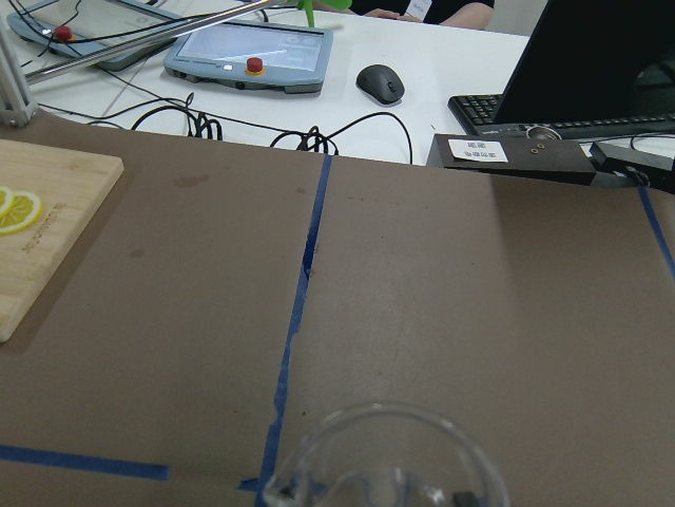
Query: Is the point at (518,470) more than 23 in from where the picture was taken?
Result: no
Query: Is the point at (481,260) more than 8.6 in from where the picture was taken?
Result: yes
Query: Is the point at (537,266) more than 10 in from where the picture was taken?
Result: yes
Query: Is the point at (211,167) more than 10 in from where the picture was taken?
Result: yes
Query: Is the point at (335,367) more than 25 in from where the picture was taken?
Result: no
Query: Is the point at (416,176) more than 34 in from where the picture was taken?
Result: no
